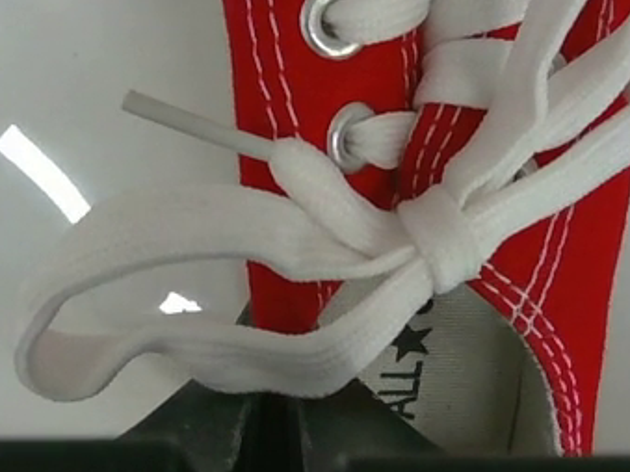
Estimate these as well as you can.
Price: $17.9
Question: Estimate how far from the lens the point at (595, 220) is.
Answer: Estimated at 11.2 cm.

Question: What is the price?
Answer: $17.9

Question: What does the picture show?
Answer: The picture shows a close-up of a red sneaker with tied white laces, with a dark gripper at the bottom edge.

Question: How far is the point at (64, 209) to the shoe at (495, 52)?
Answer: About 13.5 cm.

Question: Estimate how far from the lens the point at (60, 158) is.
Answer: I'd estimate 18.8 cm.

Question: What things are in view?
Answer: Red sneaker, white laces, metal eyelets, dark gripper, pale glossy surface

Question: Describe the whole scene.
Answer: A red canvas sneaker with white stitching and metal eyelets sits on a pale, glossy surface. Its white laces are tied, with a loop extending to the left. Dark gripper parts show at the bottom edge.

Question: Report the depth difference of the point at (32, 67) with respect to the shoe at (495, 52).
Answer: That's about 8.1 cm.

